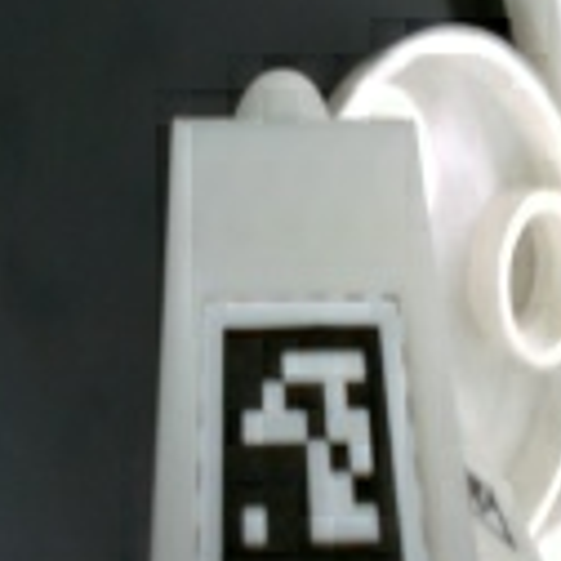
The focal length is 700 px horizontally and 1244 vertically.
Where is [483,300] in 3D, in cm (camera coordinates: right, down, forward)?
(6.8, 0.4, 23.8)

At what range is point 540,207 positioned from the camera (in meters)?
0.238

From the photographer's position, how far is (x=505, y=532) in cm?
19.4

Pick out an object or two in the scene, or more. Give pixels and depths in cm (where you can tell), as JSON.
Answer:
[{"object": "held leg", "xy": [318, 420]}, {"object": "round seat", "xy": [469, 109], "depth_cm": 23.6}]

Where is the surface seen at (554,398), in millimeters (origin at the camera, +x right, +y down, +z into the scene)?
(92, 22, 237)

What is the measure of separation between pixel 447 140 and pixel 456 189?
1.1 centimetres

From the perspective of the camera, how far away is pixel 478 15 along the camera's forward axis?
0.250 m

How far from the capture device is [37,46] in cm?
22.6

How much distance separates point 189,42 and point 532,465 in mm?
141

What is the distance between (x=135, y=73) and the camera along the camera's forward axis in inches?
9.11

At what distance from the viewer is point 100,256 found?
0.756ft

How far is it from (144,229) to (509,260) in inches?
4.76

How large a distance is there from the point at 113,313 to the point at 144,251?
0.015m

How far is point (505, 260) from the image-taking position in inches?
9.18

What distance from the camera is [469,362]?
0.246m
